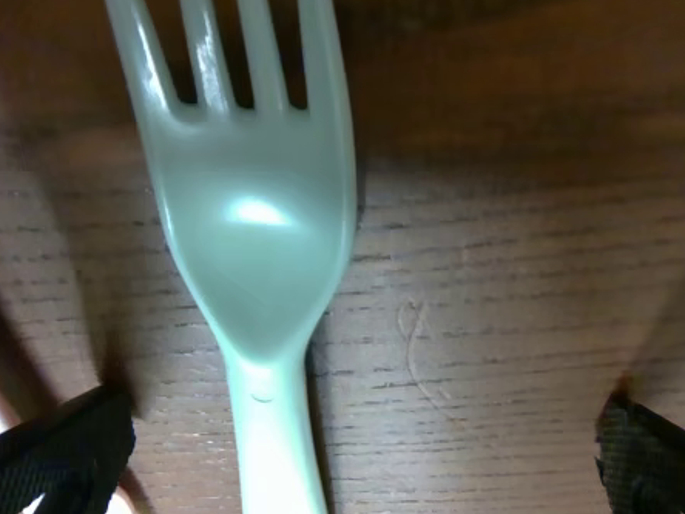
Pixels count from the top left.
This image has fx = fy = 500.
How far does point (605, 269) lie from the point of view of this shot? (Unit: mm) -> 73 mm
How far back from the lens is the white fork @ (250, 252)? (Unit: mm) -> 68 mm
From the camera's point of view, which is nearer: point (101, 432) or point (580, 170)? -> point (580, 170)
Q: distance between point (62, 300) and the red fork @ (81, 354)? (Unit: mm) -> not in frame
